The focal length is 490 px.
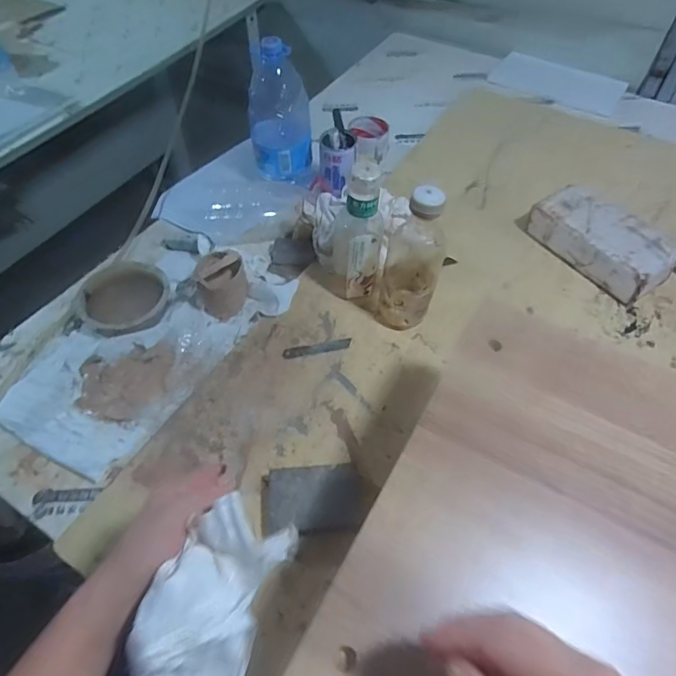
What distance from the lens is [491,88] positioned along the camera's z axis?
116.6 cm

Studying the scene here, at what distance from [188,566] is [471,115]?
1.05 meters

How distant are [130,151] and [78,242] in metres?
0.37

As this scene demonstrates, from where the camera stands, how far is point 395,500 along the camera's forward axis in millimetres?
372

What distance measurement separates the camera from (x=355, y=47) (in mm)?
1420

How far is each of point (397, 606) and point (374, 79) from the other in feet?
3.76

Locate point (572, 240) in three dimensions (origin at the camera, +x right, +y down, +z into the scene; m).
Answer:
(0.364, -0.151, 0.761)

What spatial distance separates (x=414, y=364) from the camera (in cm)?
67.3

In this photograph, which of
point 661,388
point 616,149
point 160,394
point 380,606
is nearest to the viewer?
point 380,606

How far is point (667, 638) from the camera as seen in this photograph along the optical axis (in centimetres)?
31.5

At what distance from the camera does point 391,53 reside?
4.132 ft

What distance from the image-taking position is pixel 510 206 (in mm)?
891

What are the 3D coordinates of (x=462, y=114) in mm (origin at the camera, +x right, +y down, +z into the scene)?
(271, -487, 1068)

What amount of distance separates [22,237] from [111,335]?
1.08 m

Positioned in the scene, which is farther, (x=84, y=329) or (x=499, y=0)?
(x=499, y=0)

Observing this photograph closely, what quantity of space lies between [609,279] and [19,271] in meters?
1.71

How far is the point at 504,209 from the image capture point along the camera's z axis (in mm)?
885

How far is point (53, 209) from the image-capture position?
155.5 cm

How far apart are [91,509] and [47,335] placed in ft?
0.91

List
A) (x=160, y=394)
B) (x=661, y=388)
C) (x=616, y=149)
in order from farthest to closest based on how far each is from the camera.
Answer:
(x=616, y=149)
(x=160, y=394)
(x=661, y=388)

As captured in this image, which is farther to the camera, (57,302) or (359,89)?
(359,89)

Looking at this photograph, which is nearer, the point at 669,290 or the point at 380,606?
the point at 380,606

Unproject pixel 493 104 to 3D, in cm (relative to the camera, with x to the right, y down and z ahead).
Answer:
(35.3, -53.3, 111.6)
